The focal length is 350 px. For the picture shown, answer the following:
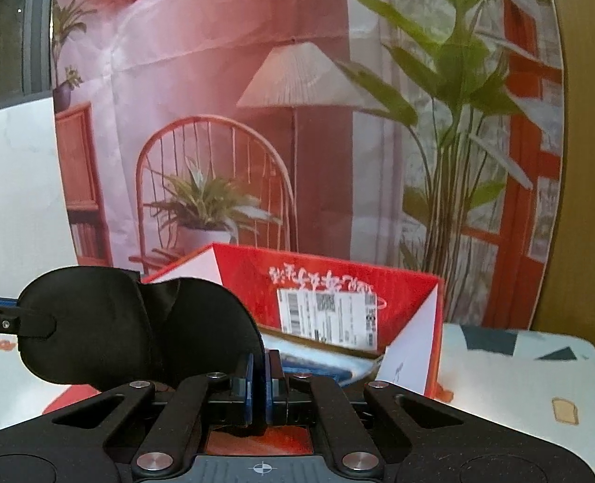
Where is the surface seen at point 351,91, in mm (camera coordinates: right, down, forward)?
(101, -269, 586)

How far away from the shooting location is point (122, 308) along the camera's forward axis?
0.20 meters

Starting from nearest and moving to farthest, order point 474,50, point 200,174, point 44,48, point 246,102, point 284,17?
1. point 474,50
2. point 284,17
3. point 246,102
4. point 200,174
5. point 44,48

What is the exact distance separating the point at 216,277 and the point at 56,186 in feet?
3.25

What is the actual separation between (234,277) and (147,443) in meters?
0.43

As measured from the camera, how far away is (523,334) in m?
0.49

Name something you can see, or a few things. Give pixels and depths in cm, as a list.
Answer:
- open red strawberry box (350, 277): 41.4 cm

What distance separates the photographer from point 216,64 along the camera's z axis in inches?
25.44

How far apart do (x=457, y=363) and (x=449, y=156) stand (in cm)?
34.5

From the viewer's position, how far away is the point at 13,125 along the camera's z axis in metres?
0.89

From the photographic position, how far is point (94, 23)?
2.312 ft

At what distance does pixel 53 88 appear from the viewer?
826 mm

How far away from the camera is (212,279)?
473 millimetres

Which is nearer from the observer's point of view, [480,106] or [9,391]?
[9,391]

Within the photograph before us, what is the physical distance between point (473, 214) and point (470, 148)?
118 millimetres

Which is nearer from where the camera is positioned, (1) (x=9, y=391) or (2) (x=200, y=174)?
(1) (x=9, y=391)

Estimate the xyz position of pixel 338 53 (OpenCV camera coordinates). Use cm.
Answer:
(8.0, -34.1, 56.5)

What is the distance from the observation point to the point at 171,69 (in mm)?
684
